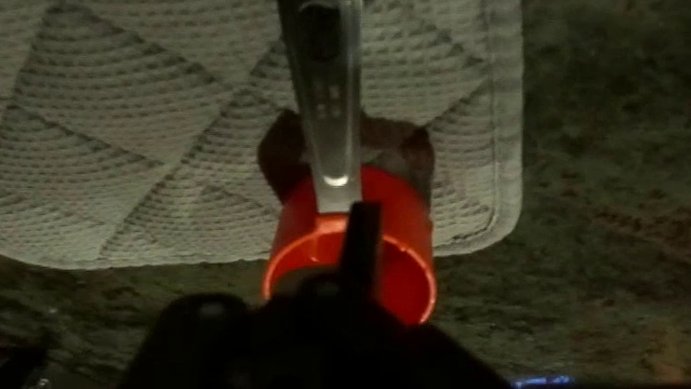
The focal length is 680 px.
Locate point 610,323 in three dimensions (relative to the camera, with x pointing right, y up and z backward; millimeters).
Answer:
(130, -64, -328)

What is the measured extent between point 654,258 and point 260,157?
17.0 centimetres

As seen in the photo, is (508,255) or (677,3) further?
(508,255)

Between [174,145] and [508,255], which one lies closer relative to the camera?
[174,145]

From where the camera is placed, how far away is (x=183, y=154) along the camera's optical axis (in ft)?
0.72

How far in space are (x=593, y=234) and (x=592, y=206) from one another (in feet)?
0.07

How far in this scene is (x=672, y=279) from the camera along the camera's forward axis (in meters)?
0.29

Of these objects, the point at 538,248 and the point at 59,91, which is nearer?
the point at 59,91

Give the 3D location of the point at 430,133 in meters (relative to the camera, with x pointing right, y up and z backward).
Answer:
(0.025, 0.018, -0.200)

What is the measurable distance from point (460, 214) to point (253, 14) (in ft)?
0.34

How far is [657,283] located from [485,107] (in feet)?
0.52

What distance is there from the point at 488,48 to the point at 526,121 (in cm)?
4.3

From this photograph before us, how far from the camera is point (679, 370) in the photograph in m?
0.38

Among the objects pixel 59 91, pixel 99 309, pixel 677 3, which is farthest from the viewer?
pixel 99 309

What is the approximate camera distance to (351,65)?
16.4 centimetres

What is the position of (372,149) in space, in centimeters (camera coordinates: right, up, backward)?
(0.8, 1.4, -20.8)

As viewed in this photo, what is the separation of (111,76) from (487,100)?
10.3cm

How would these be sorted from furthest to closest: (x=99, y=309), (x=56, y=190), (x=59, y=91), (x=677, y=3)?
(x=99, y=309) > (x=56, y=190) > (x=59, y=91) > (x=677, y=3)

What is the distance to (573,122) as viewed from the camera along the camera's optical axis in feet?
0.68

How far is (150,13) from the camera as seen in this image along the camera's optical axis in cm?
17.1

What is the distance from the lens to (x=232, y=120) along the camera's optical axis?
0.20m

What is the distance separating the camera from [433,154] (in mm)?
208

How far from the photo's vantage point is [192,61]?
18.4 cm
